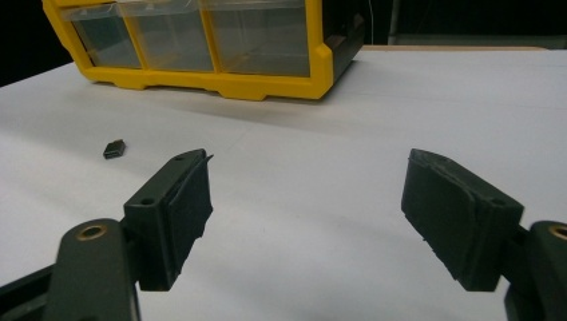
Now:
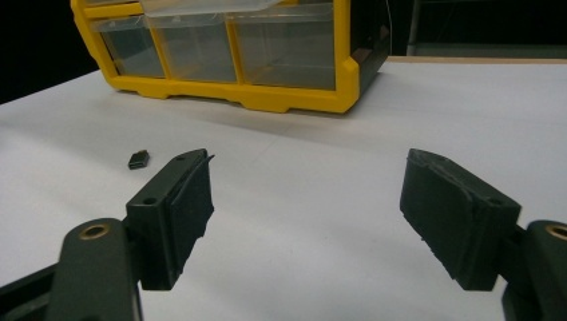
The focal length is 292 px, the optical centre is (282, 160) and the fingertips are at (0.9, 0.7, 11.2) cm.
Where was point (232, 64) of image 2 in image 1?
[208, 53]
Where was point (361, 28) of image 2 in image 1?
[335, 16]
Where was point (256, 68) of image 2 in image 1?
[233, 57]
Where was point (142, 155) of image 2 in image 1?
[117, 144]
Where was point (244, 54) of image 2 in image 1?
[219, 42]
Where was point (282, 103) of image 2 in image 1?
[259, 91]
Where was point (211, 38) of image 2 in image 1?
[188, 27]
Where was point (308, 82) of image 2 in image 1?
[284, 69]
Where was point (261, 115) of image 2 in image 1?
[238, 104]
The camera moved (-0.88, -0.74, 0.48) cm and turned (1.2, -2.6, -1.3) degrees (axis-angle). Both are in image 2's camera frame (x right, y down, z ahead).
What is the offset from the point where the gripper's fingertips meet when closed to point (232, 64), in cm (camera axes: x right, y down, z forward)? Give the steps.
Same point in image 1: (208, 53)
Lens distortion: small
With the camera's turn undone = (208, 53) rotated by (-1.2, 2.6, 1.3) degrees = (225, 59)
Disparity in x = 225 - 232 = -7 px, too small to triangulate
Depth by eye ≈ 32.9 cm
Right of the camera ≈ -5.8 cm
Down from the camera ≈ -10.8 cm
Offset = (right, down, depth) - fingertips = (-5.8, -10.8, 32.9) - (0.9, 0.7, 11.2) = (-6.7, -11.5, 21.7) cm
Would closing now pinch that exact spot? no
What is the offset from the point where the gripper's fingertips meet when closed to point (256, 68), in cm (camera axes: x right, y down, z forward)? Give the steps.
Same point in image 1: (233, 57)
Lens distortion: small
With the camera's turn undone = (233, 57) rotated by (-1.2, 2.6, 1.3) degrees = (249, 64)
Disparity in x = 249 - 256 = -7 px, too small to triangulate
Depth by eye ≈ 31.8 cm
Right of the camera = (x - centre x) × depth / focal length = (256 - 282) × 31.8 / 292 = -2.8 cm
Down from the camera = (y - centre y) × depth / focal length = (68 - 160) × 31.8 / 292 = -10.0 cm
Offset = (right, down, depth) - fingertips = (-2.8, -10.0, 31.8) - (0.9, 0.7, 11.2) = (-3.7, -10.7, 20.6) cm
Would closing now pinch that exact spot? no
